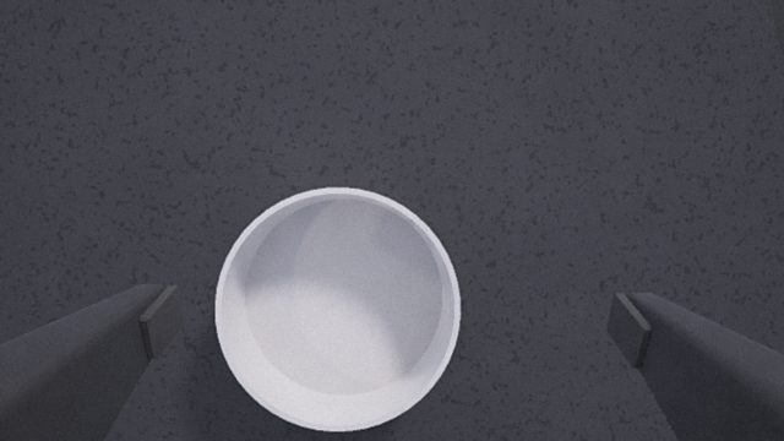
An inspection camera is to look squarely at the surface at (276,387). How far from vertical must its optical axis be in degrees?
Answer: ~87°.
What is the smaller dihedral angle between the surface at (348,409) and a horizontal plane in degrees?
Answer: ~87°.
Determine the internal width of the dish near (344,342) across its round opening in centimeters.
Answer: ~8 cm.
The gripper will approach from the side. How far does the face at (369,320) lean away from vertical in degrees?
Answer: ~90°.
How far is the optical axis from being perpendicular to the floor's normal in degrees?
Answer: ~88°.
